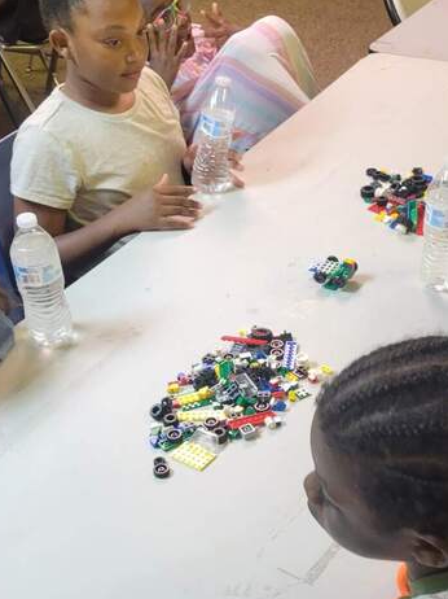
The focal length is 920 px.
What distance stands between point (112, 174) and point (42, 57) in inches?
123

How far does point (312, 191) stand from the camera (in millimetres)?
1877

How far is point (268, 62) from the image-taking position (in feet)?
7.46

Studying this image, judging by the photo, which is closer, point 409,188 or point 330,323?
point 330,323

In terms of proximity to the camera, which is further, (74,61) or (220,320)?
(74,61)

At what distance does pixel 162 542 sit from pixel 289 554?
6.1 inches

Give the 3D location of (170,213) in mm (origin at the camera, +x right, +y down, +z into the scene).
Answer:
(-105, -166, 1787)

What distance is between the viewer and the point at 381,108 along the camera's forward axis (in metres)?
2.20

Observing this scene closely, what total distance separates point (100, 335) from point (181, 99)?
3.24ft

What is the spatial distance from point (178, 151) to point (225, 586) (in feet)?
3.91

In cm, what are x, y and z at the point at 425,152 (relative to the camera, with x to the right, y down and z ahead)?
(43, -31, 198)

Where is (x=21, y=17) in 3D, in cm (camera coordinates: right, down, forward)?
(-88, -122, 400)

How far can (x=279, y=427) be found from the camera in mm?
1283

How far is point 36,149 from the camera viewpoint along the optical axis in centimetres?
180

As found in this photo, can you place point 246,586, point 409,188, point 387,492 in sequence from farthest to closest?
point 409,188 → point 246,586 → point 387,492

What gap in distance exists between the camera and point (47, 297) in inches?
57.6

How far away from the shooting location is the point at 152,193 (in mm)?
1792

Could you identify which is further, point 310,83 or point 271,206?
point 310,83

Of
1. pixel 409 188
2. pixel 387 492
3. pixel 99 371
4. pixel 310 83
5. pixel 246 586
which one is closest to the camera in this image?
pixel 387 492

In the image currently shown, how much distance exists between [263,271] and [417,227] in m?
0.31

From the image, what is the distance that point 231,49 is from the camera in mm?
2262

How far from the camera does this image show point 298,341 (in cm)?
145

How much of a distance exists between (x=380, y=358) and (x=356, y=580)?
12.2 inches
